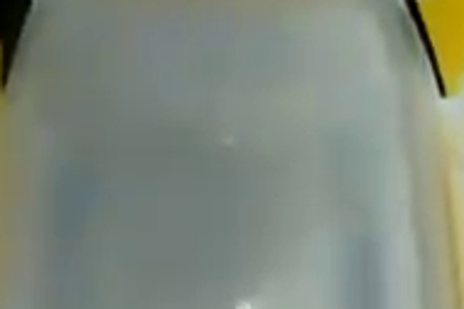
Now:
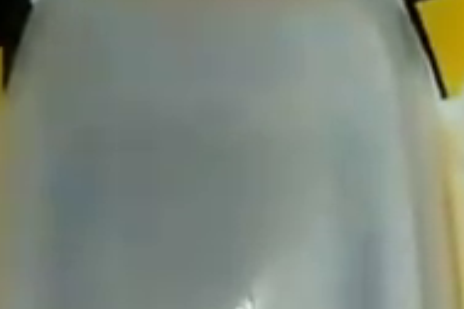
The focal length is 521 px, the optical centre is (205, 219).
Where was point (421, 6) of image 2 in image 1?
on the gripper
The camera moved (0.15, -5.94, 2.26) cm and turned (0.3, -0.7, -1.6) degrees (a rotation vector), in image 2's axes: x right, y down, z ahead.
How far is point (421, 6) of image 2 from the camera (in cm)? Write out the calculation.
Same point in image 1: it moves with the camera, so can't triangulate
Depth ≈ 10.5 cm
